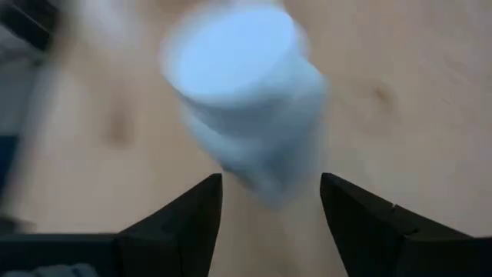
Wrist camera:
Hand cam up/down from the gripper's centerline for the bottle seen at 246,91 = Up.
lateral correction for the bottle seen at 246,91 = Left: 11 millimeters.
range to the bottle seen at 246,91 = 70 millimeters.
